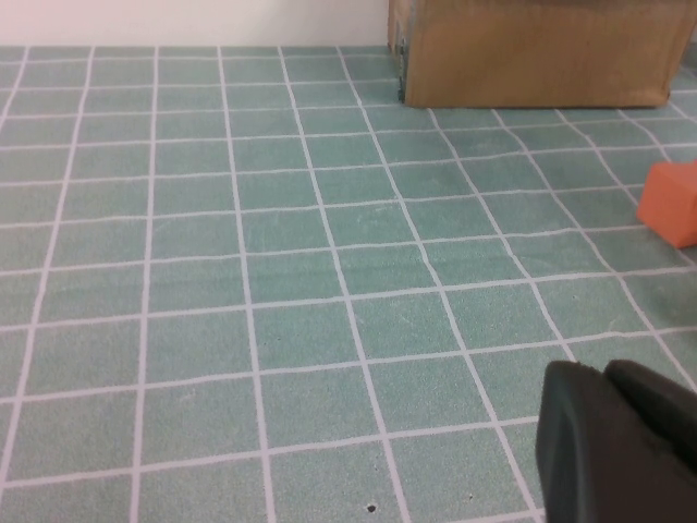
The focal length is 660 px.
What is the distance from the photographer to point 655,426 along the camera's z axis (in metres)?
0.091

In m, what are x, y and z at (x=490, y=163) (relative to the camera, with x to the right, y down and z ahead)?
(0.095, -0.074, 0.433)

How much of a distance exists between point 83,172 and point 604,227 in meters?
0.310

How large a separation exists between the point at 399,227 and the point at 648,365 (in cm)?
14.6

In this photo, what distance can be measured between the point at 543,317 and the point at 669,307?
0.067 meters

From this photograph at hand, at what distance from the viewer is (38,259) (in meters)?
0.339

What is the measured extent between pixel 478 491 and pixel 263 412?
3.59 inches

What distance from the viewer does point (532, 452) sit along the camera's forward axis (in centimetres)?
26.9

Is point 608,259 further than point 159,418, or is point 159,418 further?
point 608,259

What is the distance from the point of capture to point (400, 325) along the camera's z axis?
1.040 ft

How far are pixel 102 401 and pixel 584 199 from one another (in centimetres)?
29.7

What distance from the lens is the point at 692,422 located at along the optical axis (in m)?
0.087

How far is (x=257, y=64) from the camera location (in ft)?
1.702

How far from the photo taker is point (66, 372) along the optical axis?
0.285 metres

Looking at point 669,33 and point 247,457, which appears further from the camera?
point 669,33

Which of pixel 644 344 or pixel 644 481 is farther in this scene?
pixel 644 344

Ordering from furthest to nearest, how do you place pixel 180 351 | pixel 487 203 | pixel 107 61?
1. pixel 107 61
2. pixel 487 203
3. pixel 180 351

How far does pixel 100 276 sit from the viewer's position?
1.089 ft

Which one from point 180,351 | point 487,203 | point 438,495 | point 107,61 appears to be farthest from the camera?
point 107,61

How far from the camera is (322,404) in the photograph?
11.00 inches

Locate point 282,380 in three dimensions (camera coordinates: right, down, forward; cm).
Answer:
(-2.7, 4.5, 28.7)

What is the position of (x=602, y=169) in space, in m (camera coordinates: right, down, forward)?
(0.168, -0.070, 0.435)

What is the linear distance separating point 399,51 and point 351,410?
0.322m
